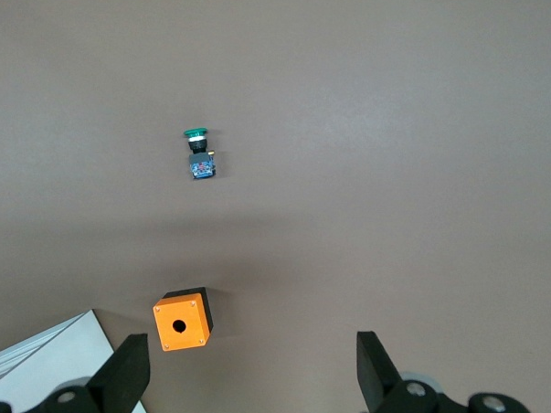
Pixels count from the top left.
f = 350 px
Out of point 374,129 and point 494,400, which one is the farther away?
Probably point 374,129.
How far off is point 350,31 from whoever took this picture?
Roughly 55.3 centimetres.
Could you check if point 434,309 is closer to the camera than 95 centimetres? True or false?
True.
What's the distance from my viewpoint to point 59,113?
Point 59,113 sits about 59.0 centimetres away.
does point 274,162 exceed 30 centimetres in distance from the camera
True or false?
True.
I'd like the distance from the camera to point 522,36.
Close to 54.3 centimetres.
